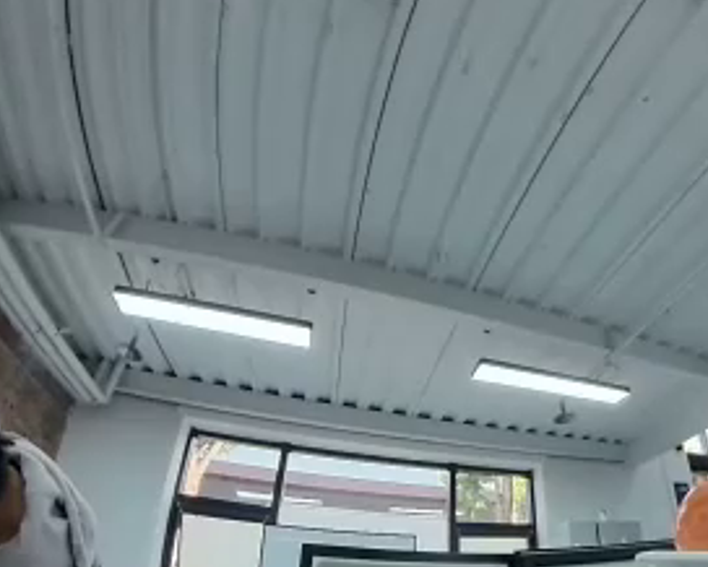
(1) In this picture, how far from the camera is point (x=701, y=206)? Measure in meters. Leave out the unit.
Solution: 1.54
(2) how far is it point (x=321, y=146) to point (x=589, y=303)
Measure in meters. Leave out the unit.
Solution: 1.78
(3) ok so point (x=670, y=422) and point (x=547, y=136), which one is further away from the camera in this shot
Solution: point (x=670, y=422)
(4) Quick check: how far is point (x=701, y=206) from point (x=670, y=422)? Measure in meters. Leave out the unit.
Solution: 2.76
